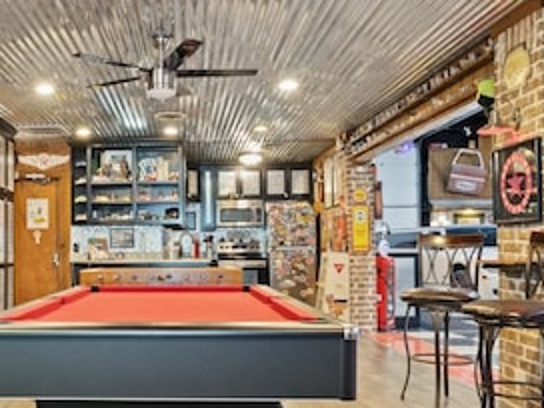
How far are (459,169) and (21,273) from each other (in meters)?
6.96

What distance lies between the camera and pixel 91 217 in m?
10.1

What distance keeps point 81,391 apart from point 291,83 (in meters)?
5.48

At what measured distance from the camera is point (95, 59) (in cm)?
499

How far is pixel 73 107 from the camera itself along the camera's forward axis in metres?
7.81

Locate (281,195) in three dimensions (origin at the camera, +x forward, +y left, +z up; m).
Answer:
(12.58, -0.11, 0.14)

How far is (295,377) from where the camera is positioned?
204 cm

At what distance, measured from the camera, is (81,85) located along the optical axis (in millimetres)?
6787

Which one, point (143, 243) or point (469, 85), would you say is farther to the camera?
point (143, 243)

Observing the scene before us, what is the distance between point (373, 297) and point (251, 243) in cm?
314

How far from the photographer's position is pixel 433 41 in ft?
19.1

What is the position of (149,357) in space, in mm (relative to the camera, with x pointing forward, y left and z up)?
(2005, 386, -480)

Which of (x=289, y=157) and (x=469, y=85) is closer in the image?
(x=469, y=85)

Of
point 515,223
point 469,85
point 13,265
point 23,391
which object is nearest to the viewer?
point 23,391

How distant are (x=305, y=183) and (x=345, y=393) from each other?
10.6 meters

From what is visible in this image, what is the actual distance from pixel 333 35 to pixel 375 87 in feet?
5.85

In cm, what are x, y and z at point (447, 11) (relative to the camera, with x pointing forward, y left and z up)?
(515, -119, 134)

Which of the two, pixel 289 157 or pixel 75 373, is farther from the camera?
pixel 289 157

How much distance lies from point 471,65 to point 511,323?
2.83 m

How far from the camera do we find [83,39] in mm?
5392

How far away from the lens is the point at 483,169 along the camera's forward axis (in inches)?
432

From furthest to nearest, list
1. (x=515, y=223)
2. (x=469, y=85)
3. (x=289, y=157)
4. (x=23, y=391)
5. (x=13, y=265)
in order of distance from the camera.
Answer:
(x=289, y=157) > (x=13, y=265) > (x=469, y=85) > (x=515, y=223) > (x=23, y=391)

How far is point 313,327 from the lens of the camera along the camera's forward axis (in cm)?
207
